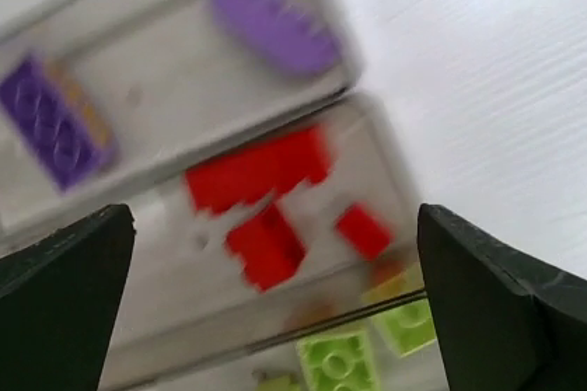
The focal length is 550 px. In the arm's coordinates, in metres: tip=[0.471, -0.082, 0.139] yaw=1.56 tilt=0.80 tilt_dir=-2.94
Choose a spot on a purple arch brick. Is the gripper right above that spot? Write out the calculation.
Purple arch brick: pixel (252, 11)
Where the gripper would land: (324, 171)
Gap right in the picture ≈ -0.029 m
Gap up in the picture ≈ 0.068 m
Picture right, in the arm's axes = (cos(yaw), sin(yaw)) = (cos(1.56), sin(1.56)) = (0.011, 1.000)
Picture up, in the arm's axes = (-sin(yaw), cos(yaw)) = (-1.000, 0.011)
Move = gap right × picture right + gap up × picture up = -0.029 × (0.011, 1.000) + 0.068 × (-1.000, 0.011) = (-0.068, -0.028) m
New position = tip + move = (0.471, -0.082) + (-0.068, -0.028) = (0.403, -0.110) m
Length of the move = √((-0.068)² + (-0.028)²) = 0.074 m
Lined up (within 0.02 m)? 0.074 ≥ 0.02, so no
